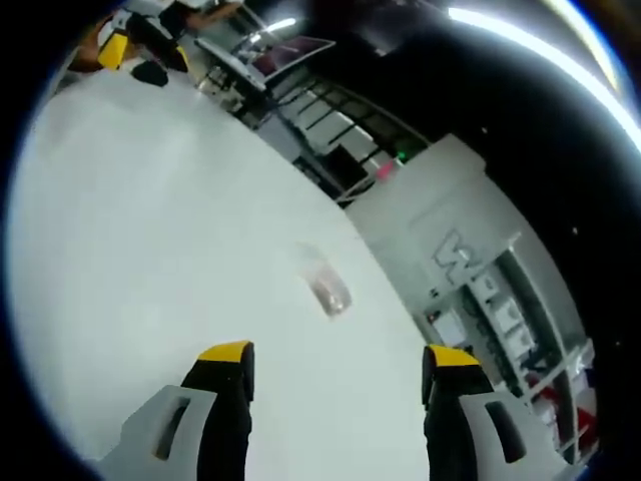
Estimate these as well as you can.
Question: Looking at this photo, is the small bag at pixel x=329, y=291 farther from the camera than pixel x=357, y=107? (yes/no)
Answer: no

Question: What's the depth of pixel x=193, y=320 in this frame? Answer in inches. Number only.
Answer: 4.9

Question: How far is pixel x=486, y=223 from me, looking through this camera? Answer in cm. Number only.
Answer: 224.8

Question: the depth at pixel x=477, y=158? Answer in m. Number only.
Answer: 2.276

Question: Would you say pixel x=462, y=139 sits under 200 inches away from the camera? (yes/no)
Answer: yes

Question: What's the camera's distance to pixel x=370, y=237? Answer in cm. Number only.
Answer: 274.9

